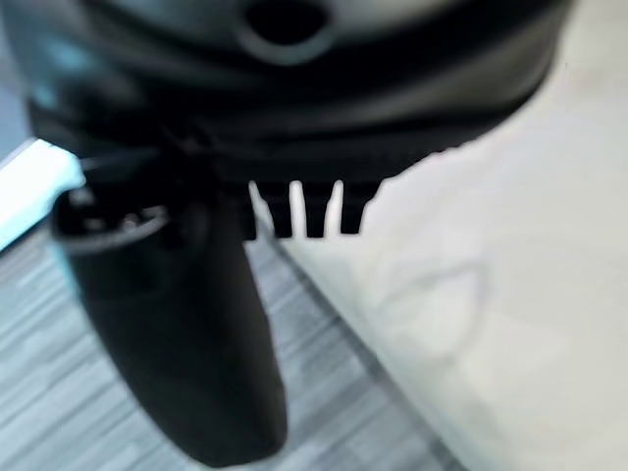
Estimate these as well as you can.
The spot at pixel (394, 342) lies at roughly 208 millimetres from the camera.
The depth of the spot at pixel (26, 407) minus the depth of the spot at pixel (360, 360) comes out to 218 millimetres.
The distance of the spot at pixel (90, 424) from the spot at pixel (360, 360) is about 756 millimetres.
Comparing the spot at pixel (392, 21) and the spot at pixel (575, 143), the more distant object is the spot at pixel (575, 143).
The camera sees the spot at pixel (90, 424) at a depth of 797 millimetres.
